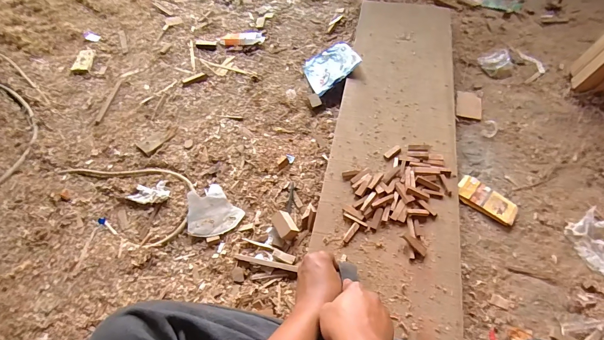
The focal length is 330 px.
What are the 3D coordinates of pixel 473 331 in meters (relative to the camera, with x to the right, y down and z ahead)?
(0.298, 0.281, 0.571)

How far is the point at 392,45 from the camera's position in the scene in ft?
3.091

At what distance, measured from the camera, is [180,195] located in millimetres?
765

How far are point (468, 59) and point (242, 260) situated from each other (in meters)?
0.844

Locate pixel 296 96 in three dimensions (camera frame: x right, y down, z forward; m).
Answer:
(-0.017, -0.208, 0.926)

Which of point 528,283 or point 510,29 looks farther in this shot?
point 510,29

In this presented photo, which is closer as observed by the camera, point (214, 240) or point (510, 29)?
point (214, 240)

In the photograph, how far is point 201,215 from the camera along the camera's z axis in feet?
2.387

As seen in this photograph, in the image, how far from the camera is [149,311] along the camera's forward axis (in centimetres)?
39.2

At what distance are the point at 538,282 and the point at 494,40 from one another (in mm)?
739

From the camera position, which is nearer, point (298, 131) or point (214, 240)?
point (214, 240)

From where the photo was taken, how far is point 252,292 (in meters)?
0.636

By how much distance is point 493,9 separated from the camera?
108.4cm

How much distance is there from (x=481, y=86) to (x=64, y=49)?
1323 millimetres

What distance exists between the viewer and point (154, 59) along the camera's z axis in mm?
1038

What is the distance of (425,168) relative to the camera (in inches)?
27.58

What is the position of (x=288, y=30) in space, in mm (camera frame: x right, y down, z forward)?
(-46, -470, 1106)

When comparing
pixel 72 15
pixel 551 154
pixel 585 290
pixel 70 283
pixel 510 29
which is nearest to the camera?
pixel 585 290

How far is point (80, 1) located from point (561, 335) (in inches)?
64.31

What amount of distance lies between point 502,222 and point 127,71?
108.1 cm

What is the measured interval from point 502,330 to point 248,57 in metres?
0.940

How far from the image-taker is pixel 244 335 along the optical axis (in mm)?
415

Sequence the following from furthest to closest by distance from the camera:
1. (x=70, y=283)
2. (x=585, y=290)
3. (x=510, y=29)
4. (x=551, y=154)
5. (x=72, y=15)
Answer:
1. (x=72, y=15)
2. (x=510, y=29)
3. (x=551, y=154)
4. (x=70, y=283)
5. (x=585, y=290)
